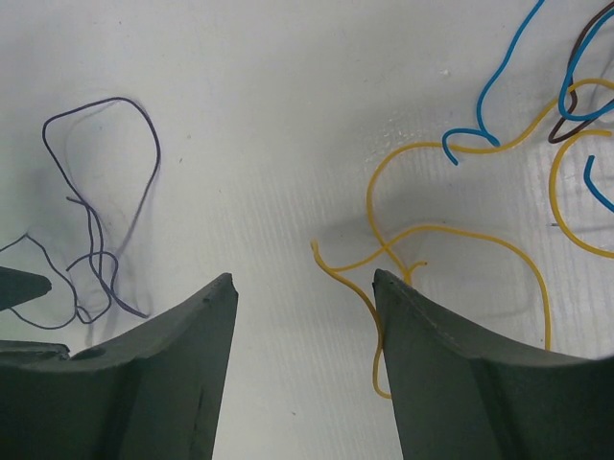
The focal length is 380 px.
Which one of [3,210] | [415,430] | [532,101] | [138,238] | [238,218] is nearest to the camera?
[415,430]

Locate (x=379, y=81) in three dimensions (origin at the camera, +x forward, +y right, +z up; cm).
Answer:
(18.5, 3.5, 7.6)

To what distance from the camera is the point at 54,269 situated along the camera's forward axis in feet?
1.052

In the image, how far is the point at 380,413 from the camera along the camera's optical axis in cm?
21.5

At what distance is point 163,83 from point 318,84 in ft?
0.355

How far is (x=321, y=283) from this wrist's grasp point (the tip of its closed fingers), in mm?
68

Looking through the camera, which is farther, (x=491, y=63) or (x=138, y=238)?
(x=138, y=238)

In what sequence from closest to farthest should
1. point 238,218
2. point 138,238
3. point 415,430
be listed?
point 415,430 < point 238,218 < point 138,238

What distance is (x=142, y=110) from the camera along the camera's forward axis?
25.0cm

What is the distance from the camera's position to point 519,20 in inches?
6.19

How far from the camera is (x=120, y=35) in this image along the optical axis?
248 millimetres

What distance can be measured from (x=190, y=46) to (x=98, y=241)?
165 millimetres

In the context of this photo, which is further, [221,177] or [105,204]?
[105,204]

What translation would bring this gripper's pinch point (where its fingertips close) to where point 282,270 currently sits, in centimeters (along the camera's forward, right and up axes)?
(7.7, -1.4, -0.4)

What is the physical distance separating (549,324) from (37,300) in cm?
39.5

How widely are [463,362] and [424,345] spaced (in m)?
0.022

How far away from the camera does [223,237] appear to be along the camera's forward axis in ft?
0.787

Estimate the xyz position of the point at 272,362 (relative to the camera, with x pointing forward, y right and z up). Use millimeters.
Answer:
(240, -23, -82)

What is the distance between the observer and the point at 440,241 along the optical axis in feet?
0.609

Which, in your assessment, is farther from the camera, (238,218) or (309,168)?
(238,218)

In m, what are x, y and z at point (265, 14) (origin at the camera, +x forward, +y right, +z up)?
(0.204, -0.024, 0.121)

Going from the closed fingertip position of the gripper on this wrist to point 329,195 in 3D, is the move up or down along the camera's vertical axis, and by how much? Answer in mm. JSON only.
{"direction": "up", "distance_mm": 39}

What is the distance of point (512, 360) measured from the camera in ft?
0.202

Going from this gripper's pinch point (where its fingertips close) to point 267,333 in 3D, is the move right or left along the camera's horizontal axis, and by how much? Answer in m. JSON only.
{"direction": "left", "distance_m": 0.025}

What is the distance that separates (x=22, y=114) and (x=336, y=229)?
0.284 meters

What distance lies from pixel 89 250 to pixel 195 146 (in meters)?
0.138

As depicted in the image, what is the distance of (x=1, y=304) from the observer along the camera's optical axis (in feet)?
0.845
